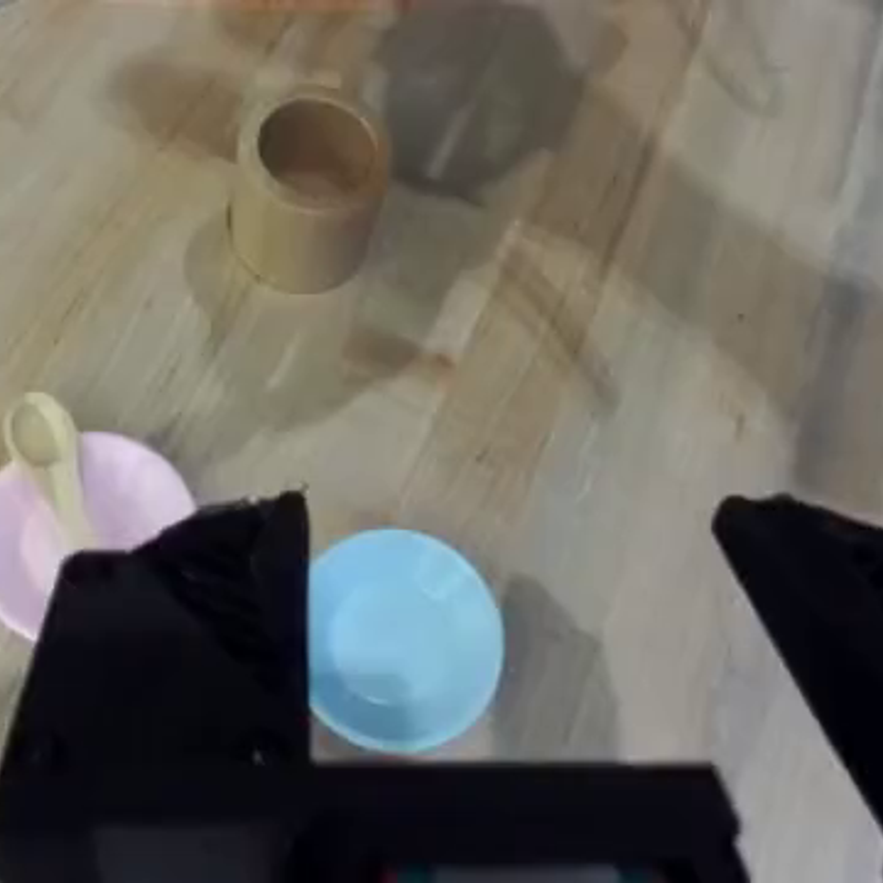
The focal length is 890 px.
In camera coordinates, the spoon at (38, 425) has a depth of 0.323 m.
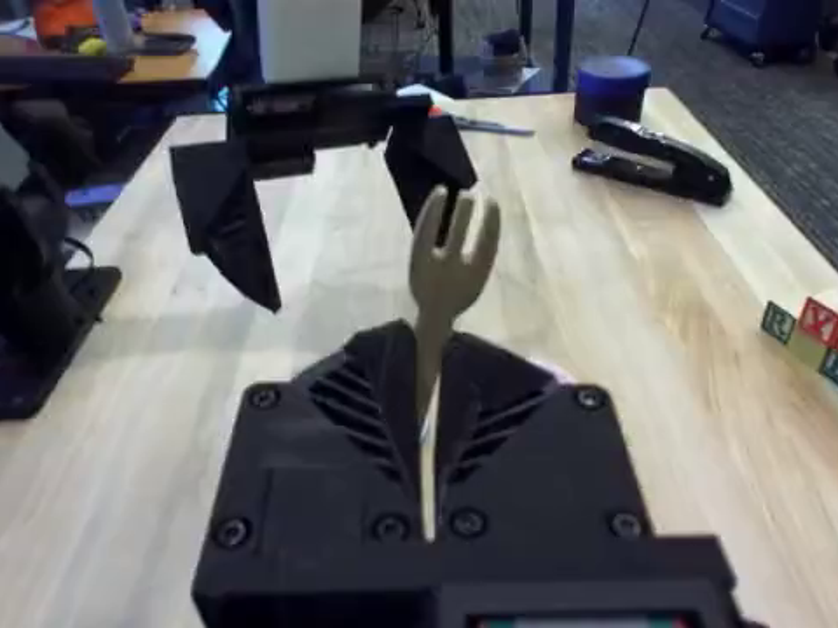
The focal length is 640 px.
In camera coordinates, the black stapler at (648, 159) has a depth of 0.759 m.
